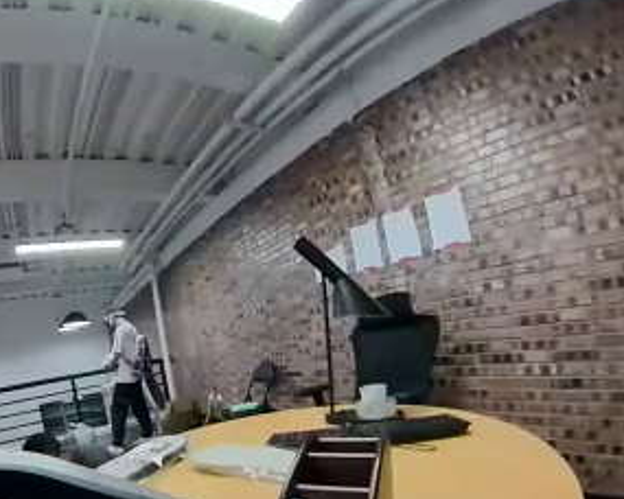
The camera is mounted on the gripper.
- estimated 3D distance, pixel (263, 305) to pixel (165, 217) (m): 1.66
- est. distance pixel (244, 283) to pixel (408, 198) (m): 1.81
- pixel (452, 195) z-depth (m): 1.88
- distant one of pixel (165, 217), pixel (263, 305): pixel (165, 217)
- pixel (408, 198) distance to camera (m): 2.07
